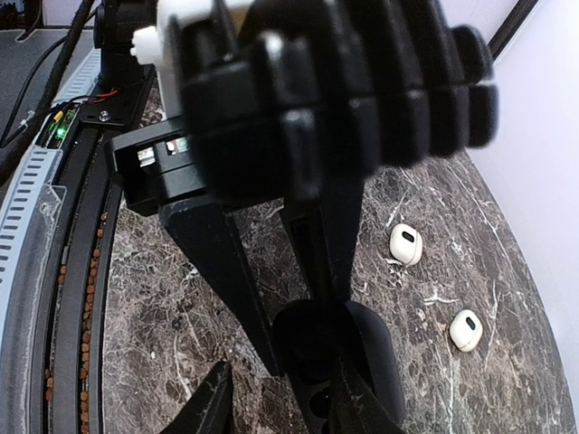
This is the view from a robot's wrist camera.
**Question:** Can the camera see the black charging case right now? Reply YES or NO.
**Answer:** YES

